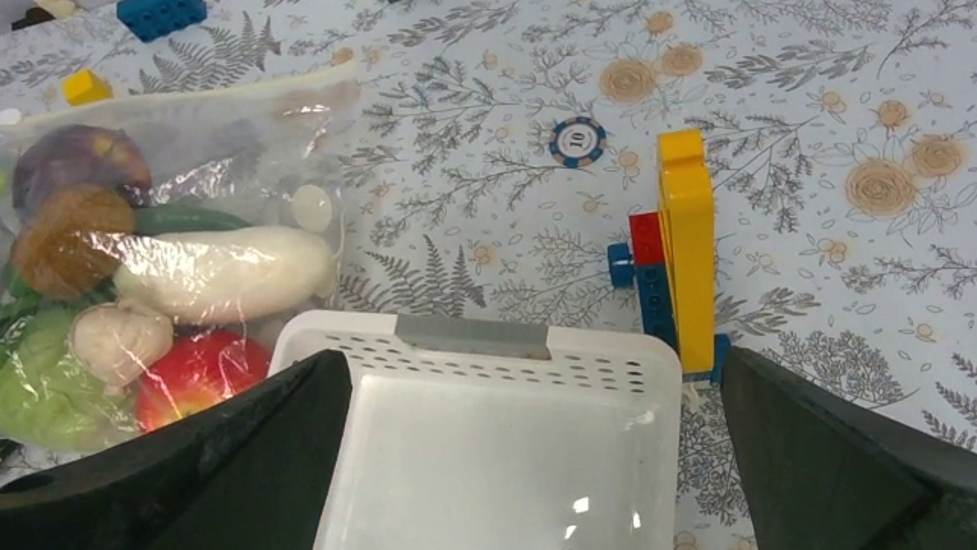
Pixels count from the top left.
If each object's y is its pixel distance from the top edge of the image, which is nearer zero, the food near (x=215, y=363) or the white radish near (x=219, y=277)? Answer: the white radish
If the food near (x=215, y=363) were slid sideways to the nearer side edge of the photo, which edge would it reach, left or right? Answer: left
